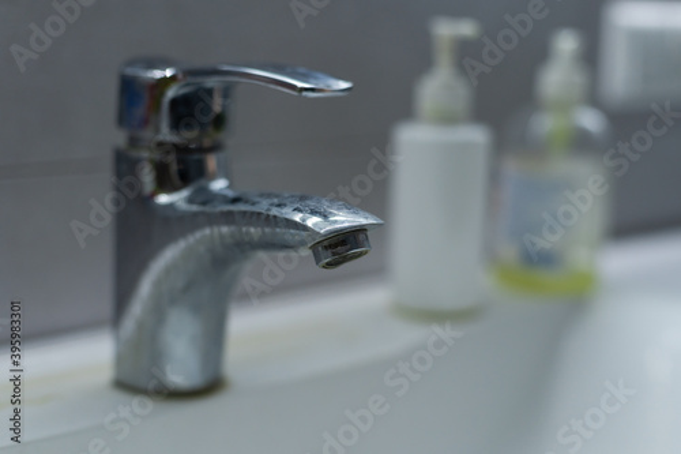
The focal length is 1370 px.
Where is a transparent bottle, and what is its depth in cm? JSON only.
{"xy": [555, 183], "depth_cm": 84.5}
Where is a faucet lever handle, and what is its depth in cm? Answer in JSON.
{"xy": [200, 97], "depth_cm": 65.7}
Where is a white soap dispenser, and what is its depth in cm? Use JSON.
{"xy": [439, 187], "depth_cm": 79.4}
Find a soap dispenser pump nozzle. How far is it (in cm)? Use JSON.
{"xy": [446, 74], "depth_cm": 78.9}
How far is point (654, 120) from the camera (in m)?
1.01
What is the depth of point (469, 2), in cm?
87.8
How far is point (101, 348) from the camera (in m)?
0.74
